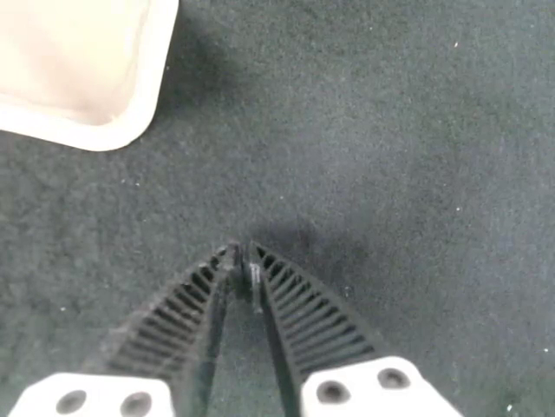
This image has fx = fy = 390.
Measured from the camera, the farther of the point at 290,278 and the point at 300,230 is the point at 300,230.
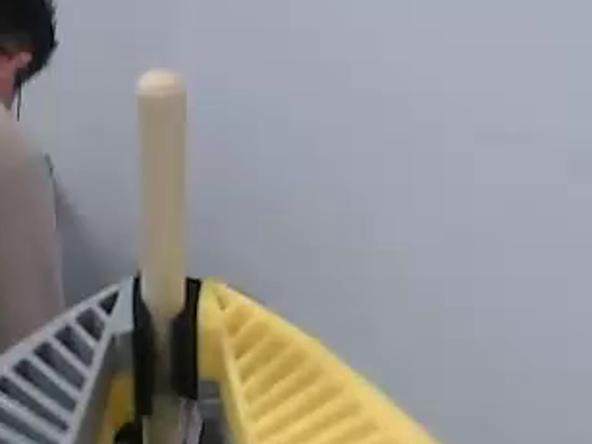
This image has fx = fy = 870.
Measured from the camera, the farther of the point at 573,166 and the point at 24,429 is the point at 573,166.
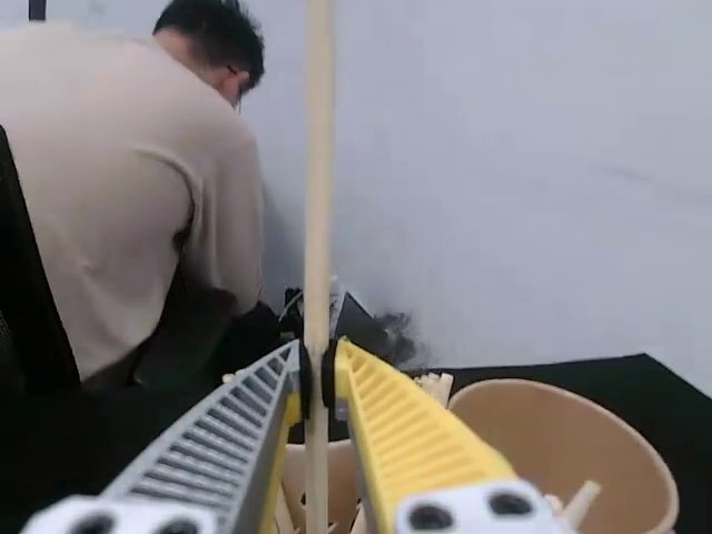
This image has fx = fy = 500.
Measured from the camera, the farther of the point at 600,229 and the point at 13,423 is the point at 600,229.
